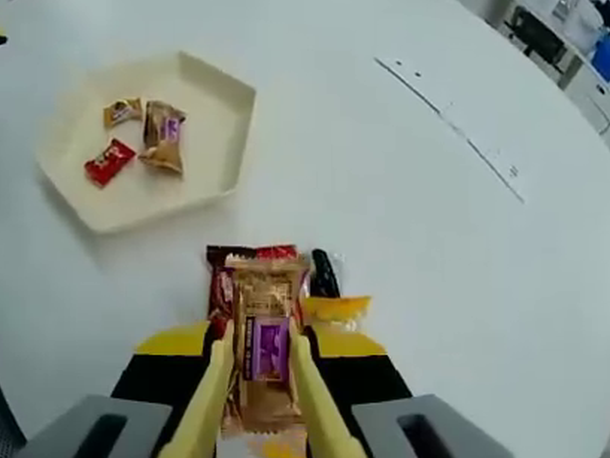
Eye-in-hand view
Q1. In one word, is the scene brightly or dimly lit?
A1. Brightly

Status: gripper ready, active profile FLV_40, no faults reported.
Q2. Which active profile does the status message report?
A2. FLV_40

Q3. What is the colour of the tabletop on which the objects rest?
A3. White

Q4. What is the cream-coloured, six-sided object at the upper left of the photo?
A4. It is a shallow tray holding a few wrapped snacks.

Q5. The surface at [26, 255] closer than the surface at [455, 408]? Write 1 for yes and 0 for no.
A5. 1

